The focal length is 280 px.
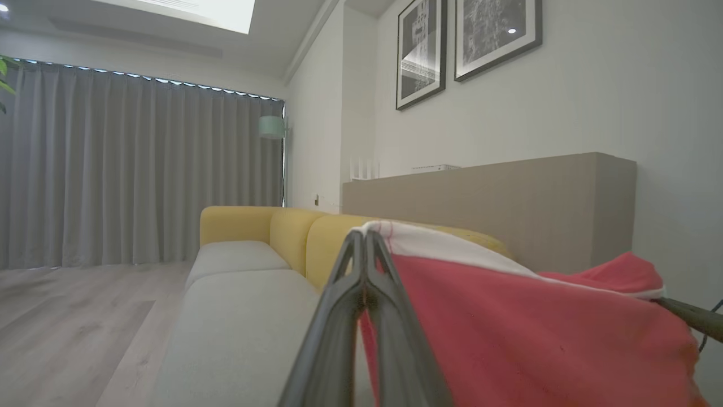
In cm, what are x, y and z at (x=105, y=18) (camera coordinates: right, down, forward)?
(-242.5, -186.3, 244.1)

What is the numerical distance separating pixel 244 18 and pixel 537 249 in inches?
117.74

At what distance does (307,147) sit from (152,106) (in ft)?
6.322

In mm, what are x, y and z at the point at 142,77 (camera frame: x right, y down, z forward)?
(-2449, -1550, 2981)

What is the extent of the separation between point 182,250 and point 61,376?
7.772 feet

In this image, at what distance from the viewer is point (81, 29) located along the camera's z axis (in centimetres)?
254.2

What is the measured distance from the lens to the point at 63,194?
2.690 meters

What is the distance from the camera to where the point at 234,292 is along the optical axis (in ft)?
3.627

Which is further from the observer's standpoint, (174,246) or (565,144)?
(174,246)

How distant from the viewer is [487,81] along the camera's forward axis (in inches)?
47.38

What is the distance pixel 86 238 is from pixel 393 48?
138.14 inches

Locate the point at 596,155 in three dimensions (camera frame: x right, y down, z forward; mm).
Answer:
(550, -140, 627)

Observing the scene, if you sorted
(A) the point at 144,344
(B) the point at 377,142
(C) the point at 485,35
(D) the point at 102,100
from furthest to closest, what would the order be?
(D) the point at 102,100
(B) the point at 377,142
(A) the point at 144,344
(C) the point at 485,35

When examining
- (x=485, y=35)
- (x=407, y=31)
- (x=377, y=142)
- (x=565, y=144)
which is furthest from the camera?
(x=377, y=142)

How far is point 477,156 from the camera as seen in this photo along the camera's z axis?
1.256 metres

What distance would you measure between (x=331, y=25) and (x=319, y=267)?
1962 mm

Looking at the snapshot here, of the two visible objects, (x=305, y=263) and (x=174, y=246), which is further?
(x=174, y=246)

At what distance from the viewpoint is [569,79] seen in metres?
0.904

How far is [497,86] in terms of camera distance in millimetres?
1157

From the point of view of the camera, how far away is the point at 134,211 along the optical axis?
2.967m

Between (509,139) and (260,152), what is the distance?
3.200 metres

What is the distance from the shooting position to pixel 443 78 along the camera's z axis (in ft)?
4.738

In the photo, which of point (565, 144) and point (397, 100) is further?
point (397, 100)
